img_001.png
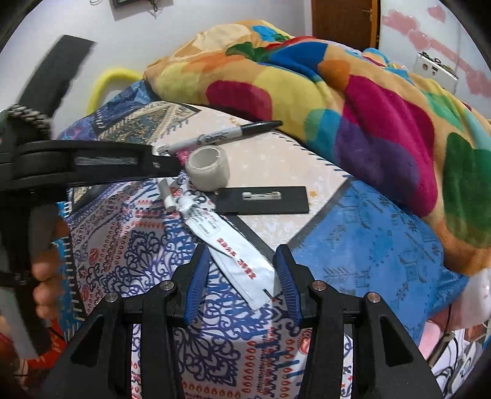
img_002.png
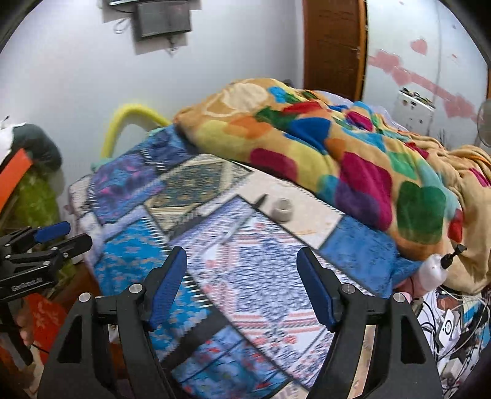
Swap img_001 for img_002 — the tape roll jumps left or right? right
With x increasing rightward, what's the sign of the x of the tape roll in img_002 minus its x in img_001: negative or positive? positive
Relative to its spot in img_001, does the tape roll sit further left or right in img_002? right
